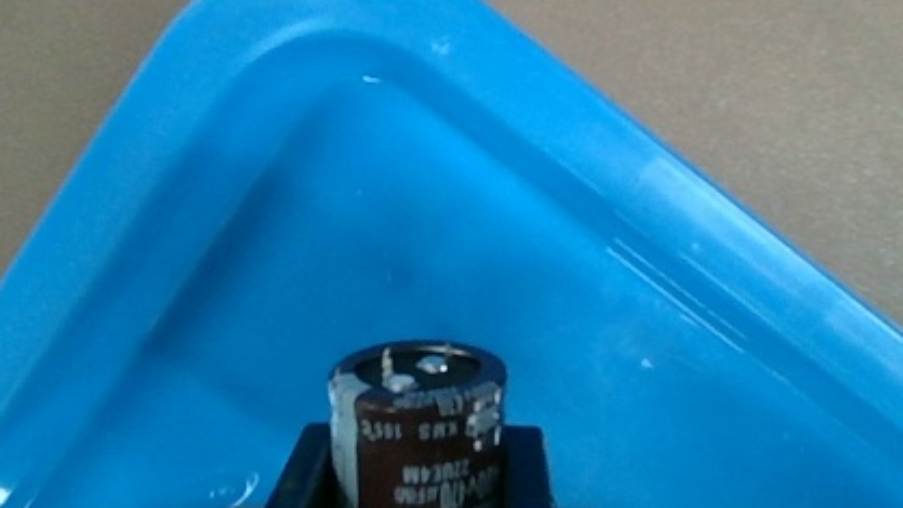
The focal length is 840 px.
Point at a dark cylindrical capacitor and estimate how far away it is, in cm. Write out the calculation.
Location: (415, 405)
Opposite edges: (342, 502), (502, 502)
Span in the image = 502 - 342 = 160 px
Real span ~ 2.6 cm
Distance from the camera = focal length * real span / span in the image = 840 * 2.6 / 160 = 13.7 cm
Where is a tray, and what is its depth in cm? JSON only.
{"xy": [344, 161], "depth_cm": 16.7}
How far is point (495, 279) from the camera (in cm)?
17.3
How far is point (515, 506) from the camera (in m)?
0.130
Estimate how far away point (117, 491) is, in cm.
18.5
